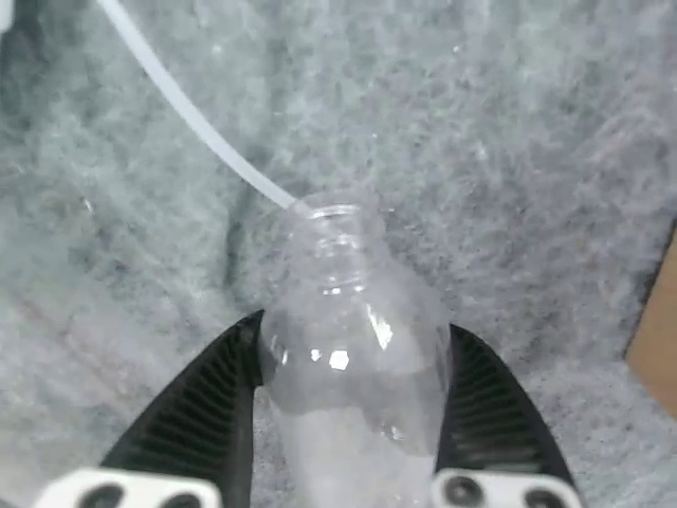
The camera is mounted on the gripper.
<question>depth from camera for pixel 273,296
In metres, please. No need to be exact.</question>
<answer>Its depth is about 0.12 m.</answer>
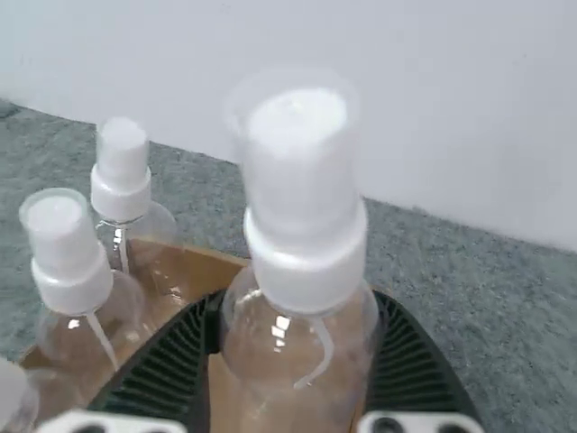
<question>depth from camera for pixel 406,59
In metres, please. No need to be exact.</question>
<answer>Its depth is about 0.28 m.</answer>
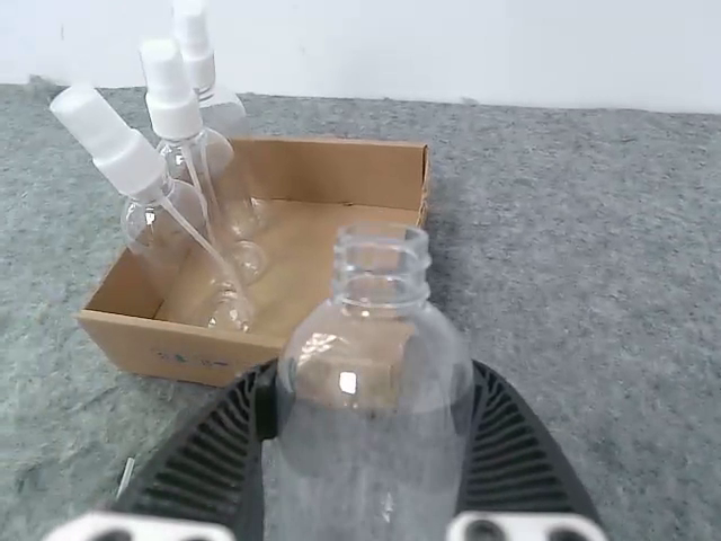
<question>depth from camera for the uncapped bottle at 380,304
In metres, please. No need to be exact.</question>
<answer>Its depth is about 0.11 m.</answer>
